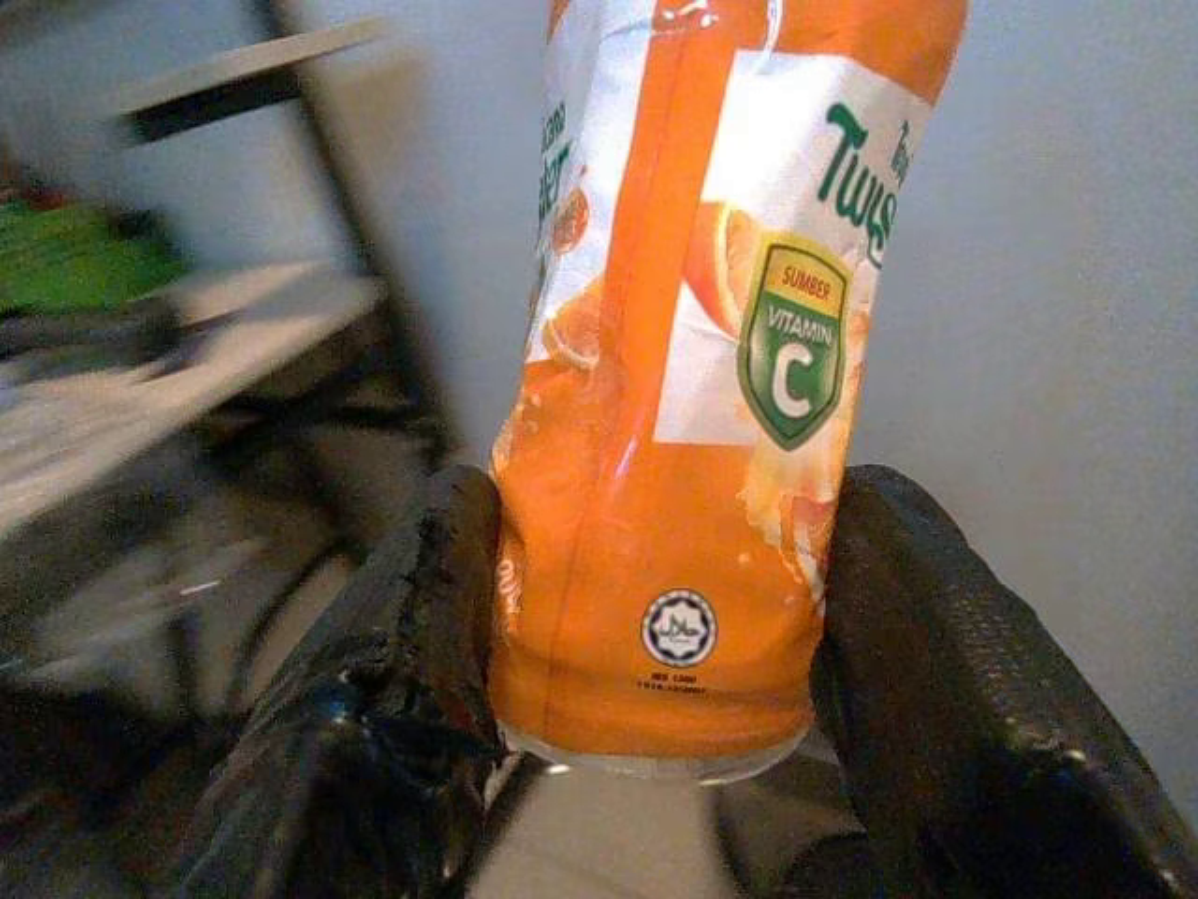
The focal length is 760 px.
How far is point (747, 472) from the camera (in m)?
0.077
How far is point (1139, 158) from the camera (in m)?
0.402
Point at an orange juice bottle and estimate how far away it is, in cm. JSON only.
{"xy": [730, 141], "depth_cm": 7.4}
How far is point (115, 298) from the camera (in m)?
0.850
